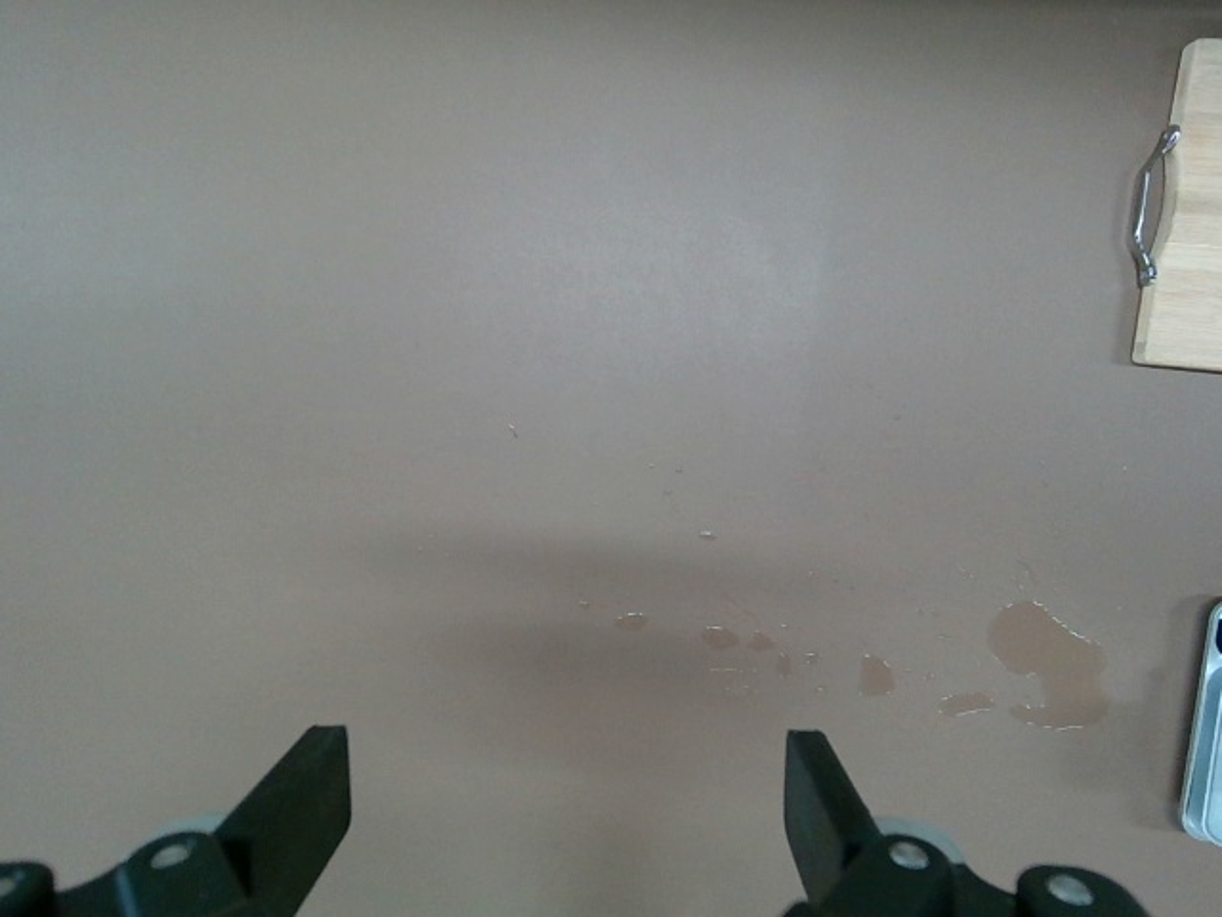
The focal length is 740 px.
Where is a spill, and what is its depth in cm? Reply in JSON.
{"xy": [1033, 644], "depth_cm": 60.5}
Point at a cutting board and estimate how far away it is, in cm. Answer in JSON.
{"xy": [1180, 304], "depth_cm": 56.6}
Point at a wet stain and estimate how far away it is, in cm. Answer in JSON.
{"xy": [978, 702], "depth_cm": 61.2}
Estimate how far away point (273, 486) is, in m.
0.62
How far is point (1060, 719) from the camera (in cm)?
61.0
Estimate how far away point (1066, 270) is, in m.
0.57
